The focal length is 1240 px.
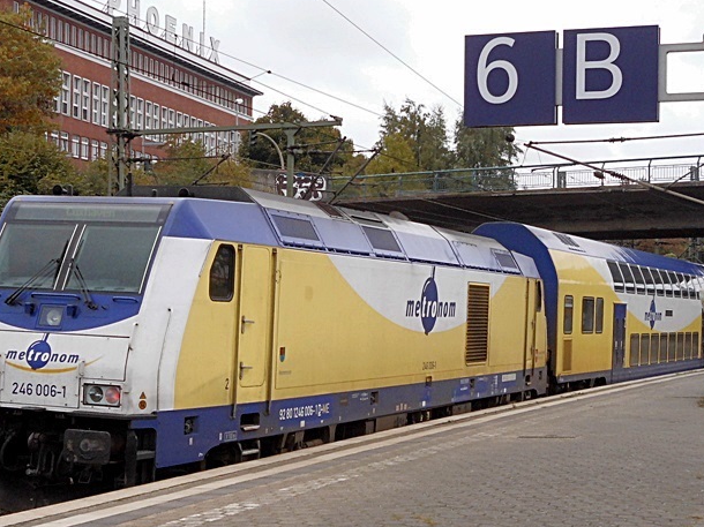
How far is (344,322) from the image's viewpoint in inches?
559

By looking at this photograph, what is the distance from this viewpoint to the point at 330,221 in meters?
14.4

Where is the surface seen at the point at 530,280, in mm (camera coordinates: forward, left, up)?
(21941, -3161, -307)

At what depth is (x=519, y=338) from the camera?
21.3 metres

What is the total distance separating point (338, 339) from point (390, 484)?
3565mm

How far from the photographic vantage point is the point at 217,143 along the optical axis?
233 feet

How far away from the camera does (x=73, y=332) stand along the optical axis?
10911 mm

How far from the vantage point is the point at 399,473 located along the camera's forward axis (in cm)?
1142

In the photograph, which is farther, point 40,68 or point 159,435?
point 40,68

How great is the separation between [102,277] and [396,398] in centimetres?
591

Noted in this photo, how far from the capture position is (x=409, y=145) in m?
70.7

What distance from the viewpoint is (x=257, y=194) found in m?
13.1

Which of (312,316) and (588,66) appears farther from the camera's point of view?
(312,316)

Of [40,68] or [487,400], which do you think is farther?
[40,68]

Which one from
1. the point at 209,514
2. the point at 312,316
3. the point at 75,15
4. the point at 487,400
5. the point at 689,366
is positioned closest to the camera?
the point at 209,514

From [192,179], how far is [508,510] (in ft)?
111

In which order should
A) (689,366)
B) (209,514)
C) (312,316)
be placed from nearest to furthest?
(209,514) → (312,316) → (689,366)

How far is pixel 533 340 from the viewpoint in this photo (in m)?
22.1

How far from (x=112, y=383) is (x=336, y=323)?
12.9 ft

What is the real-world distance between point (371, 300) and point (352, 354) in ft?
2.69

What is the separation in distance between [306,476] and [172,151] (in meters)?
45.8

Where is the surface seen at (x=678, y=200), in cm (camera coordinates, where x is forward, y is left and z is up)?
(3801, -1000, 195)

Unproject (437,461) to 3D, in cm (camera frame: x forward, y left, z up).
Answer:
(1232, -86, -198)
